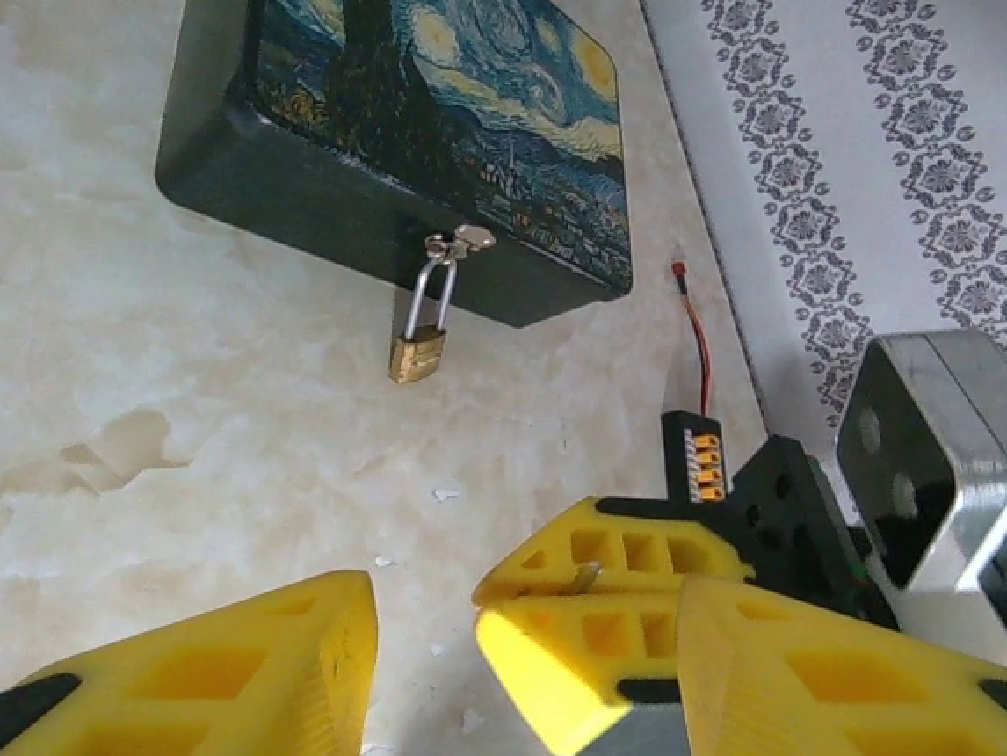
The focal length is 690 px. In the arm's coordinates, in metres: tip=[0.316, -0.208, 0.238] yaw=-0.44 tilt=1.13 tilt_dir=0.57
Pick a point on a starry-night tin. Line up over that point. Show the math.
Starry-night tin: at (445, 88)
Spot straight below the gripper: (31, 633)
Gap right in the picture ≈ 0.084 m
Gap up in the picture ≈ 0.240 m
Picture right, in the arm's axes = (cos(yaw), sin(yaw)) = (cos(-0.44), sin(-0.44)) = (0.905, -0.426)
Picture up, in the arm's axes = (-sin(yaw), cos(yaw)) = (0.426, 0.905)
Move = gap right * picture right + gap up * picture up = 0.084 * (0.905, -0.426) + 0.240 * (0.426, 0.905) = (0.178, 0.181) m
Goal = tip + move = (0.316, -0.208) + (0.178, 0.181) = (0.494, -0.027) m
Length of the move = sqrt(0.178^2 + 0.181^2) = 0.254 m
Lined up to begin with (within 0.02 m)? 0.254 >= 0.02, so no
